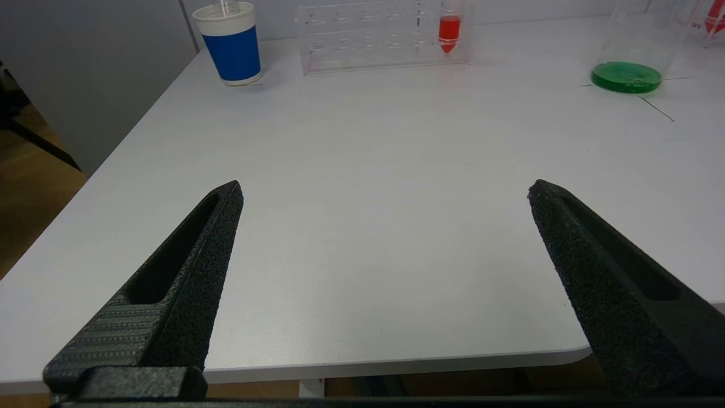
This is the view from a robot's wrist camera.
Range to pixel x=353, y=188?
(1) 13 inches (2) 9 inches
1
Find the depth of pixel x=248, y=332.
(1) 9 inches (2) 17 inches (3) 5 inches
1
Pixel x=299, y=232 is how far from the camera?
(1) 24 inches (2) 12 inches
2
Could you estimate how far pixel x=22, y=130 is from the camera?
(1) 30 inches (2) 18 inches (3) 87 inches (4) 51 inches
4
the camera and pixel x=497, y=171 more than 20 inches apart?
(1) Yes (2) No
2
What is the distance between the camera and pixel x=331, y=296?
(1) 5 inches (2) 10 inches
2
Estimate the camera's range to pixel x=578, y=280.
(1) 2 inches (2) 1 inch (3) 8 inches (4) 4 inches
4
